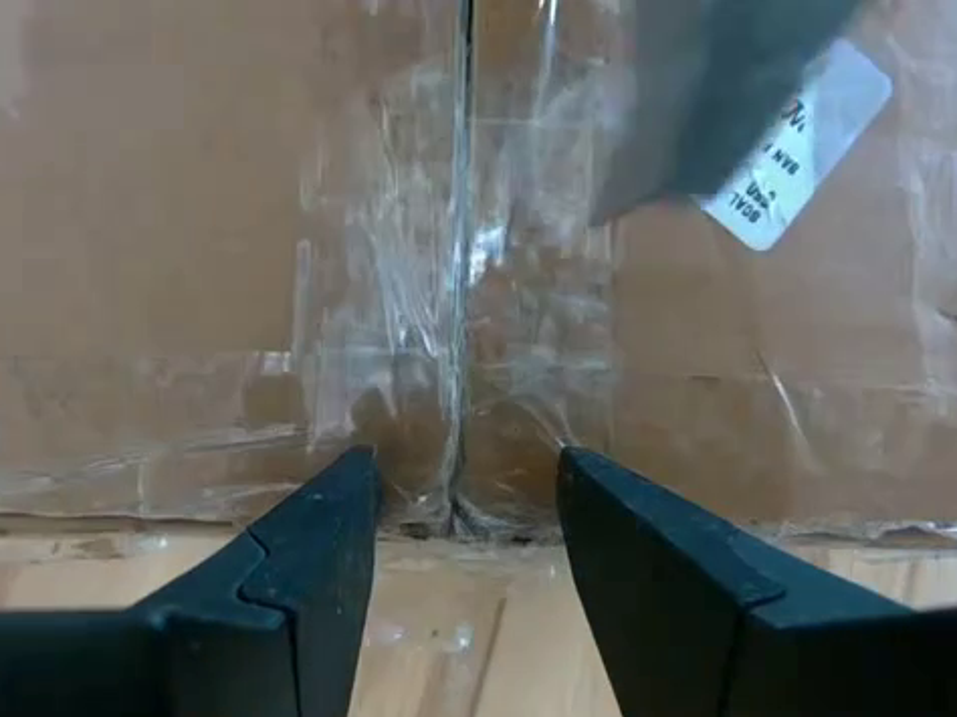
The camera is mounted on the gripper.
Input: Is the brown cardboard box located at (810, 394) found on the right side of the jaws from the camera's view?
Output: Yes.
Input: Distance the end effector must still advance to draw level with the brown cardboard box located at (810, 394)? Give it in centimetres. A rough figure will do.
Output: Roughly 4 cm.
